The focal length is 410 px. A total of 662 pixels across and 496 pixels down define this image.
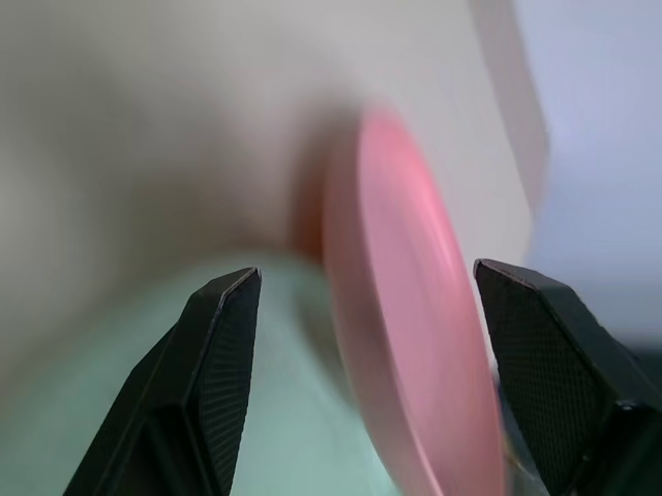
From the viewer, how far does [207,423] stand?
64mm

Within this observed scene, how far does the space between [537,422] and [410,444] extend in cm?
4.8

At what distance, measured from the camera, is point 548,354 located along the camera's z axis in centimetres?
7.1

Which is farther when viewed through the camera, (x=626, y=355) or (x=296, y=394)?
(x=296, y=394)

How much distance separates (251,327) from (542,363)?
0.060 m

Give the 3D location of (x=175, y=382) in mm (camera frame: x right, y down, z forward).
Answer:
(-23, 21, 61)

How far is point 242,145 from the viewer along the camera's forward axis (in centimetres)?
16.9

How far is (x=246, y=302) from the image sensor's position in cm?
8.9

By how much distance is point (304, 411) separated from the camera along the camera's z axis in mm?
170

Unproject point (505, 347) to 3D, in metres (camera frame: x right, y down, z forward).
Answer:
(0.039, 0.022, 0.088)

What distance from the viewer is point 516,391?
8.3cm

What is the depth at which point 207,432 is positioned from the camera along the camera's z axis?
64 mm

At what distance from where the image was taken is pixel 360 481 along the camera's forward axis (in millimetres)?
193

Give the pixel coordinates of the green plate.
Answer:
(93,413)

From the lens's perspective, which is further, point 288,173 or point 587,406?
point 288,173

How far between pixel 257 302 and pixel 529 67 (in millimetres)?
646

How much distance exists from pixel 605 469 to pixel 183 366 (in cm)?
6.6

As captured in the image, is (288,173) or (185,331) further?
(288,173)
